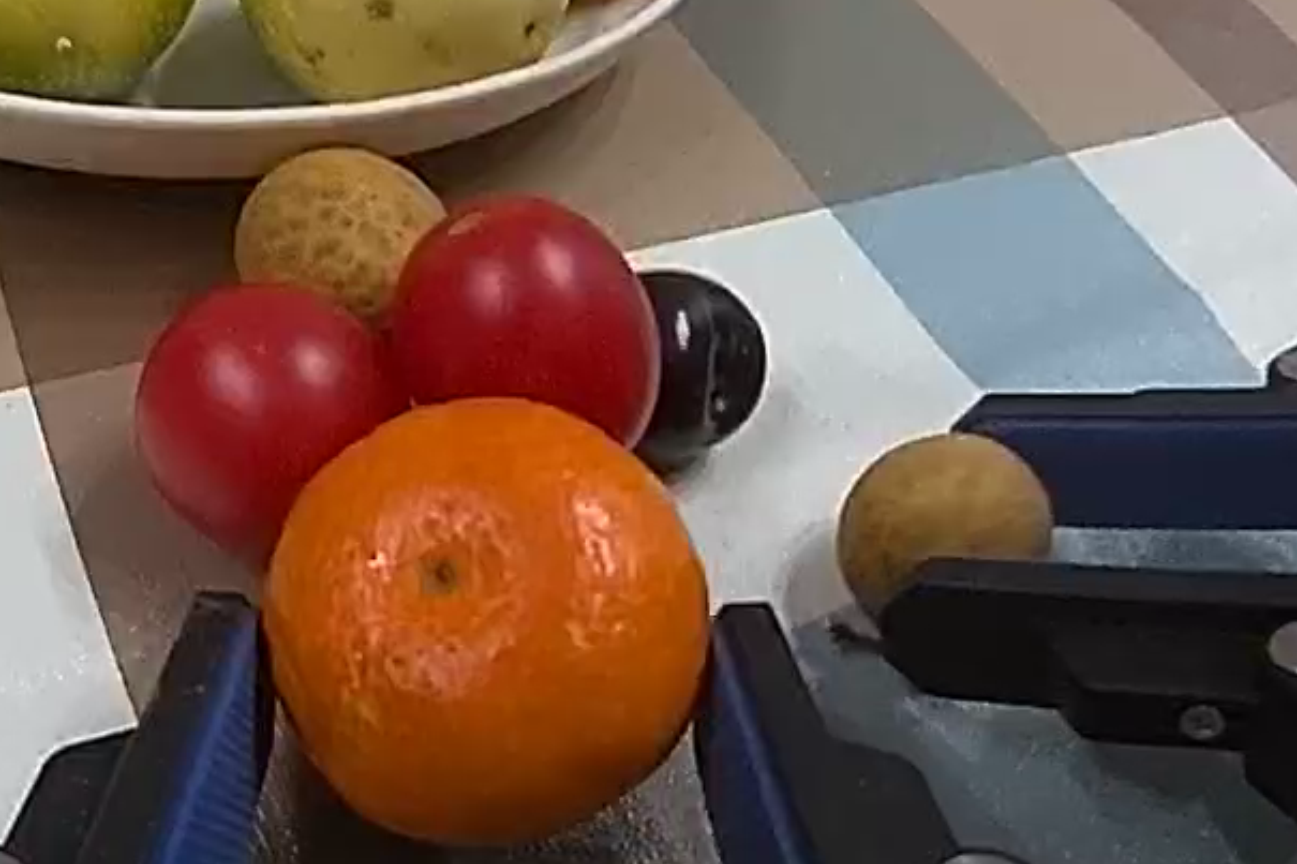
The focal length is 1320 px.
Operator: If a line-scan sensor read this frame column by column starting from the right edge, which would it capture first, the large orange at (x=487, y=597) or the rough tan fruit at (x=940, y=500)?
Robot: The rough tan fruit
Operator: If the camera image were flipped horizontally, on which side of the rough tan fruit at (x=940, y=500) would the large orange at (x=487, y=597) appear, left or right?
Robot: Right
